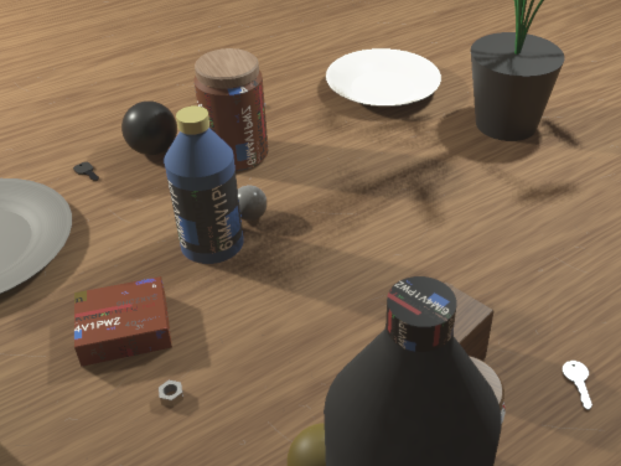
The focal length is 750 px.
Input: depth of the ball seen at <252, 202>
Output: approximately 32.5 in
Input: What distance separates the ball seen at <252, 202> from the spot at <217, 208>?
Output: approximately 2.9 in
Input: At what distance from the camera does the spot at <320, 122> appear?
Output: approximately 39.6 in
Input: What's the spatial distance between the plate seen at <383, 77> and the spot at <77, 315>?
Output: approximately 22.6 in
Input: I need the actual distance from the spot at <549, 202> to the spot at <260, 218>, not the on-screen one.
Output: approximately 13.2 in
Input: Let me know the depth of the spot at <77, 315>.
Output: approximately 28.1 in
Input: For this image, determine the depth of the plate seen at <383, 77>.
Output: approximately 42.6 in
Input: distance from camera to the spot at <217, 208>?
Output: approximately 29.8 in
